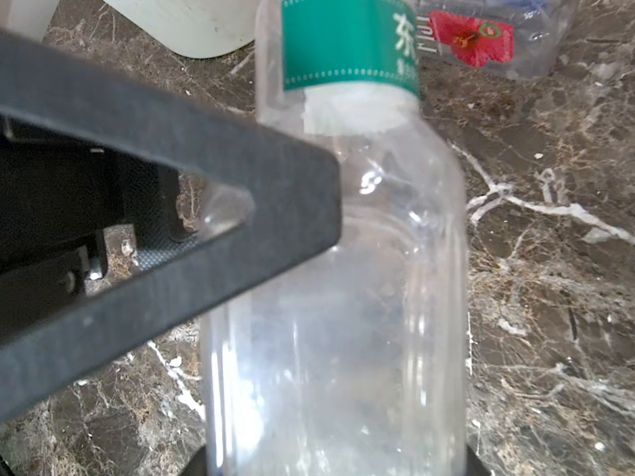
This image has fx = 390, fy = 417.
Query: Tell me how far into the scene the point at (429, 448) sits, measured from the camera. [millimeters]
Result: Approximately 66 mm.
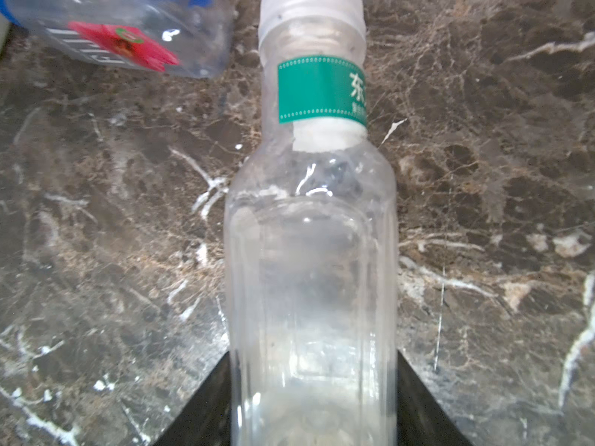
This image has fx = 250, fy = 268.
Query: Tell me how far into the scene the point at (178, 327) sits, measured from the camera. [millimeters]
Result: Approximately 197 mm.
